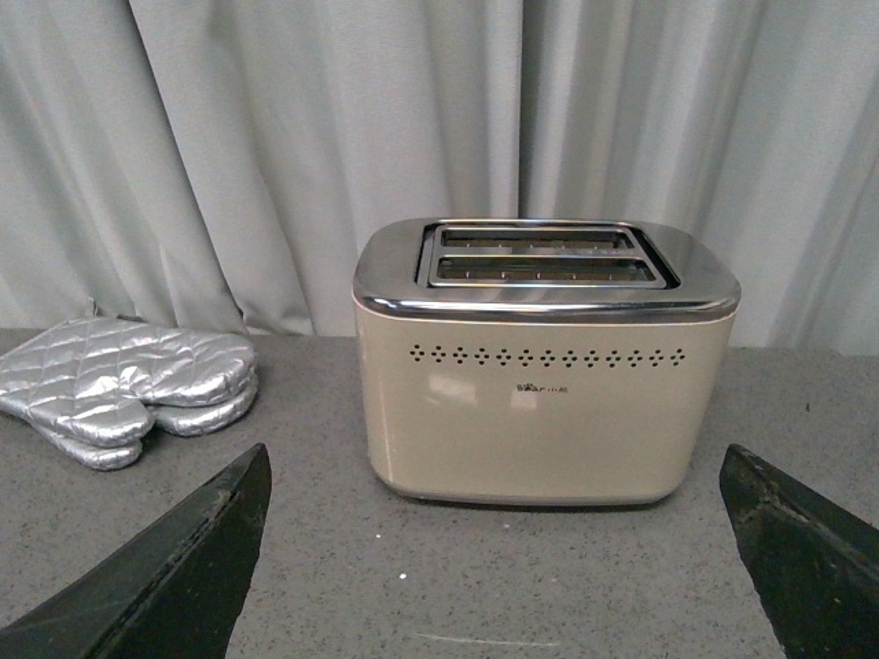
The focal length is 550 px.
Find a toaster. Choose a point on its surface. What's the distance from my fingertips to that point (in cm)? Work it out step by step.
Where the fingertips would meet: pixel (483, 459), depth ≈ 10.0 cm
Toaster: pixel (541, 356), depth ≈ 33.7 cm
Ahead = object depth - fingertip depth = 33.7 - 10.0 = 23.7 cm
Right of the fingertips ≈ 5.5 cm
Down from the fingertips ≈ -1.0 cm
Straight-line distance = √(ahead² + right² + down²) = √(23.7² + 5.5² + (-1.0)²) = 24.4 cm
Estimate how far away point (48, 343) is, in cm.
56.7
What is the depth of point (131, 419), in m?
0.459
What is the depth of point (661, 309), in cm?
32.5
